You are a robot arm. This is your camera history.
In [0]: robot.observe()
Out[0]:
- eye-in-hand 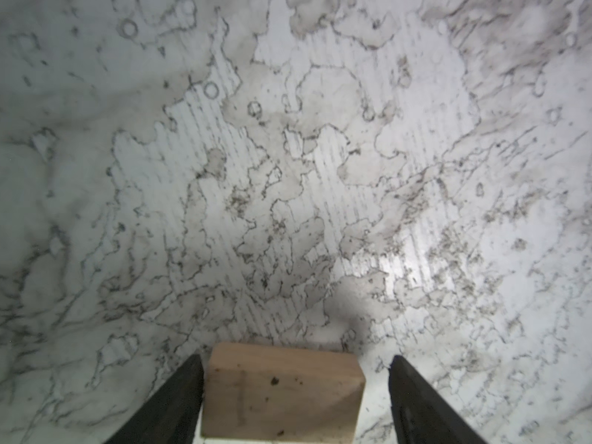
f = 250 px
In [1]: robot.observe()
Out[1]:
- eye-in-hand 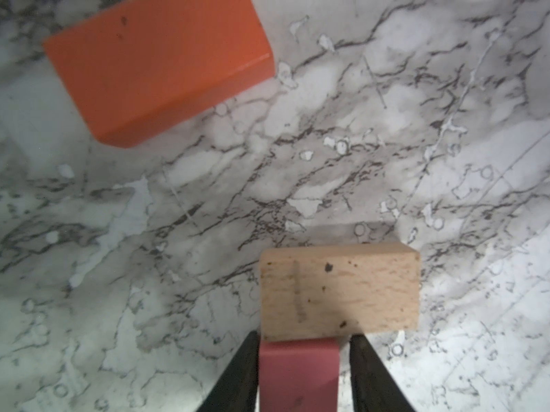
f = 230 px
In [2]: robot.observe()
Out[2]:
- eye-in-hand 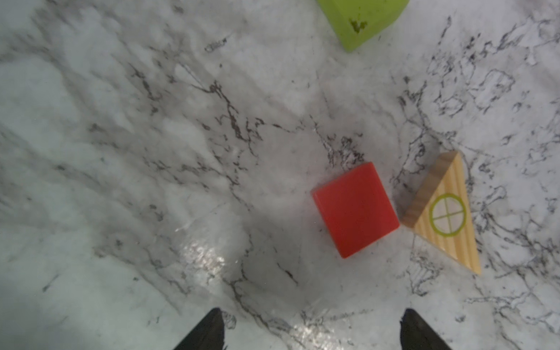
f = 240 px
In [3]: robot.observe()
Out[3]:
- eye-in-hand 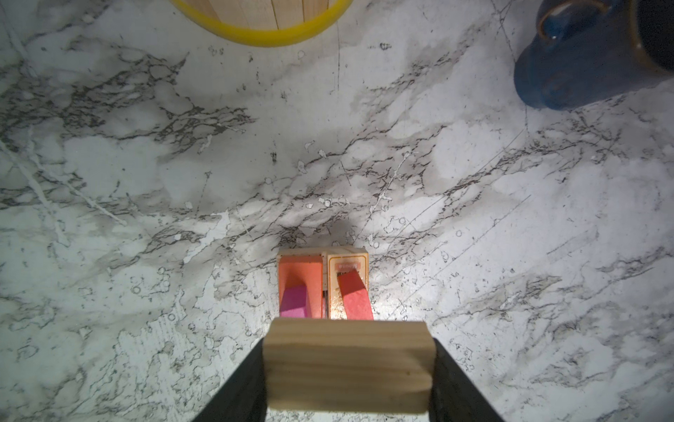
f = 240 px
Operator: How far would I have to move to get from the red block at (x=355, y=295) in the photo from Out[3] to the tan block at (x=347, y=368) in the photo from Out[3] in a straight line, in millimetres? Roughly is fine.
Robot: about 56 mm
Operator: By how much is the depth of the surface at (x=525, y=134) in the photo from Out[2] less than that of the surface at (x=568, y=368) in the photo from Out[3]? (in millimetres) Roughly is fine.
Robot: 130 mm
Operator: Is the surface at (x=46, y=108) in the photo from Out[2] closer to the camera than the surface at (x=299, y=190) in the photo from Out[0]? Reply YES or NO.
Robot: NO
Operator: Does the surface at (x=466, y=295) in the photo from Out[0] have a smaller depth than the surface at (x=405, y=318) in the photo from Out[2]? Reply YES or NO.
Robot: NO
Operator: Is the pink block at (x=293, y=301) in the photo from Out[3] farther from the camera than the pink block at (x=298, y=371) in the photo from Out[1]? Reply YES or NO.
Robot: YES
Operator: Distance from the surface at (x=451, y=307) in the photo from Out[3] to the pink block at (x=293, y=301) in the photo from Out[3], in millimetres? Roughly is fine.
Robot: about 149 mm
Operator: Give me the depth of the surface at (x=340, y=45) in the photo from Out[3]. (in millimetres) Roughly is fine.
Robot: about 176 mm
